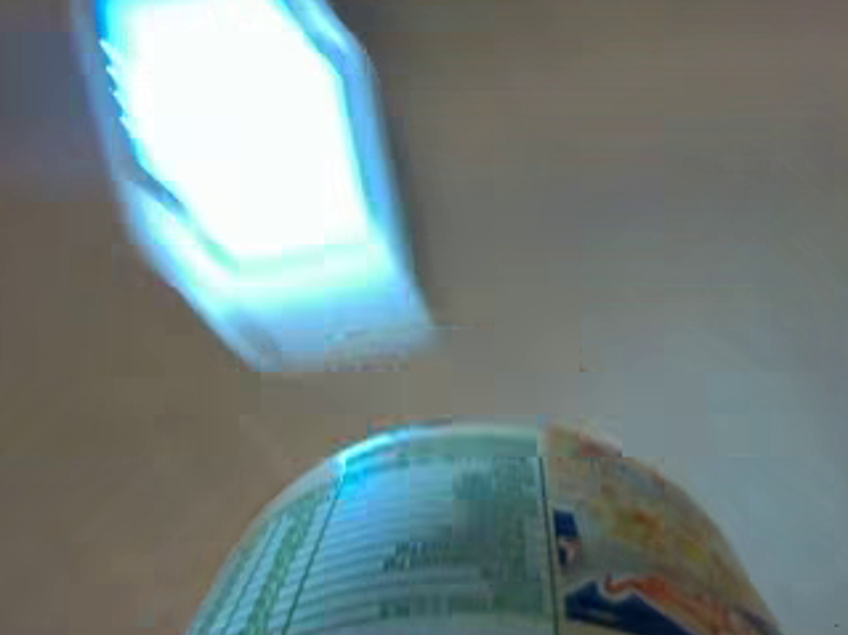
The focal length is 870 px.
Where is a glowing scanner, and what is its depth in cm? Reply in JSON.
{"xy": [251, 160], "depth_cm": 32.0}
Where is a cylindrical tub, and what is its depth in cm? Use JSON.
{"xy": [471, 623], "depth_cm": 6.6}
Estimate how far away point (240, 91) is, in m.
0.317
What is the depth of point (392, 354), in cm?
36.7
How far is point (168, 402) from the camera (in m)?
0.382
